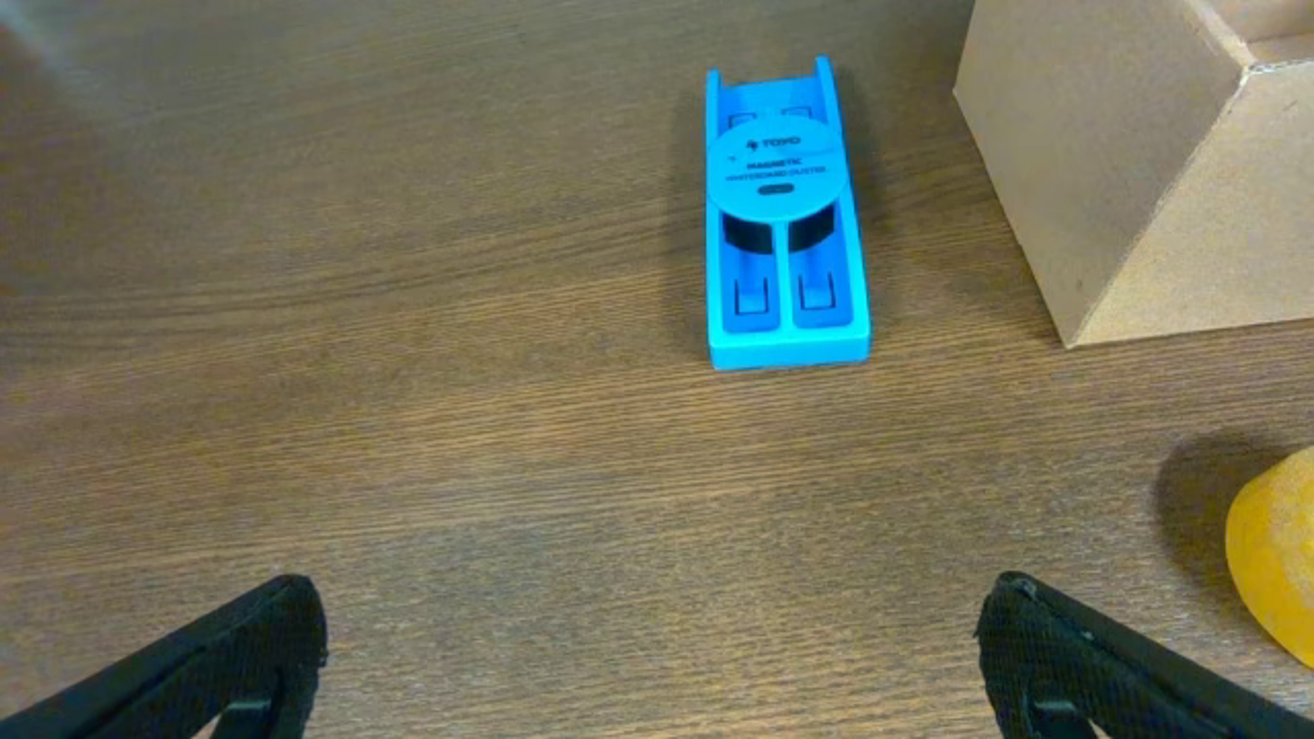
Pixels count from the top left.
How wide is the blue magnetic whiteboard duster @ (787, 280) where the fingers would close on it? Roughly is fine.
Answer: Roughly 5 centimetres.
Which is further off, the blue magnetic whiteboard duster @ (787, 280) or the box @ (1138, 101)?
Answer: The blue magnetic whiteboard duster.
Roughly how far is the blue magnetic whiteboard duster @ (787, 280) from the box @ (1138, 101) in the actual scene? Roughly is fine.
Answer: Roughly 10 centimetres.
